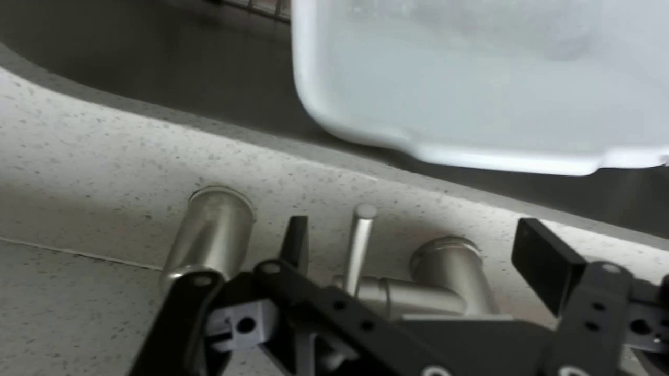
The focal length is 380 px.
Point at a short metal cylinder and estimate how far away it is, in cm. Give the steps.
Location: (210, 244)
Edge pixels: (177, 233), (244, 258)
Apparent size = sqrt((244 - 177)^2 + (258 - 233)^2) = 72 px
True size: about 4.2 cm
Distance = focal length * true size / apparent size = 380 * 4.2 / 72 = 22.2 cm
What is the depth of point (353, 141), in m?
0.27
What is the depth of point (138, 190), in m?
0.25
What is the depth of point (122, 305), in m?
0.26
